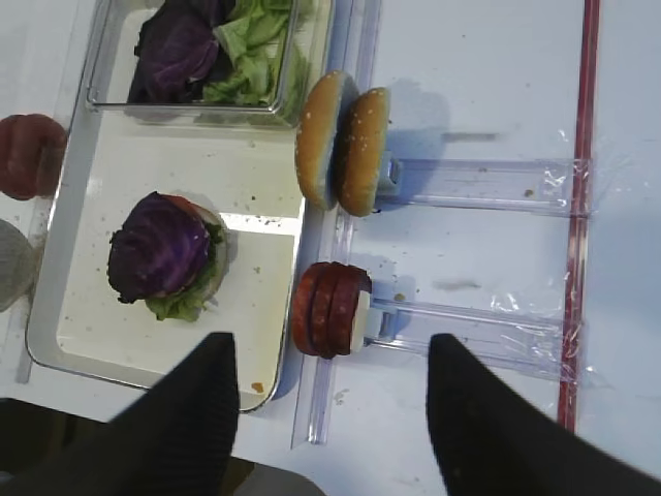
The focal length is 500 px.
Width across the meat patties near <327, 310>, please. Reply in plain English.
Width-wise, the meat patties near <327, 310> comes in at 1.9 in.

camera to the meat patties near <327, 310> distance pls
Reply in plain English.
In this image, the depth of the meat patties near <327, 310> is roughly 13.0 in.

